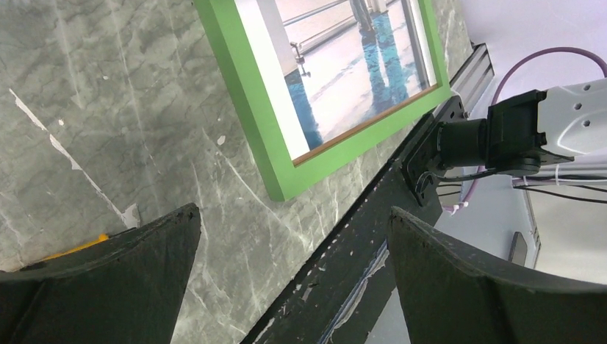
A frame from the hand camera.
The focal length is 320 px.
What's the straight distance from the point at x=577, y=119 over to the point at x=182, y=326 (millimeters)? approximately 388 millimetres
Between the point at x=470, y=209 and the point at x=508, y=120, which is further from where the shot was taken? the point at x=470, y=209
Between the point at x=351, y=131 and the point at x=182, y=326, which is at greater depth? the point at x=351, y=131
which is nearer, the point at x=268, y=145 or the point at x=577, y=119 the point at x=268, y=145
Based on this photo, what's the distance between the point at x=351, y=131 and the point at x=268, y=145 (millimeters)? approximately 110 millimetres
